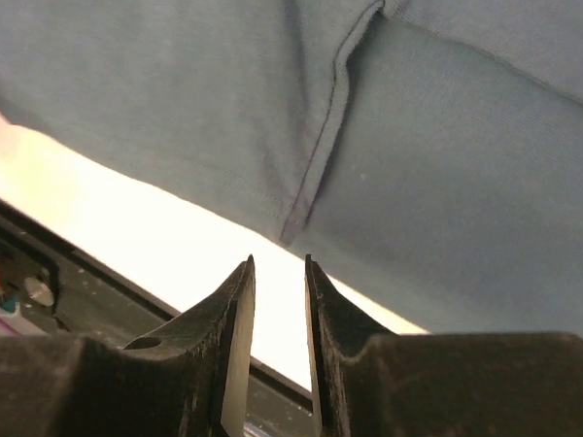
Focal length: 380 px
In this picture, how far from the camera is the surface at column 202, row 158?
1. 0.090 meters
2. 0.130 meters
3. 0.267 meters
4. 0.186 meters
4
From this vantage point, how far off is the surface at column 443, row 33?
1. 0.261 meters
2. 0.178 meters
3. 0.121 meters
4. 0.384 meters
3
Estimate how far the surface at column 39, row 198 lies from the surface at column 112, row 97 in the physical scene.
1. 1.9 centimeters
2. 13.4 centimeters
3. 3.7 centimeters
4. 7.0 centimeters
2
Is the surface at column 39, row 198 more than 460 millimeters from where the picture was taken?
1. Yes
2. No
2
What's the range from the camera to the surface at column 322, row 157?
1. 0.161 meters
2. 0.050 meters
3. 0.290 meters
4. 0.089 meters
1
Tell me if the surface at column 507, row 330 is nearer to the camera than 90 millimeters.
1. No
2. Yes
1
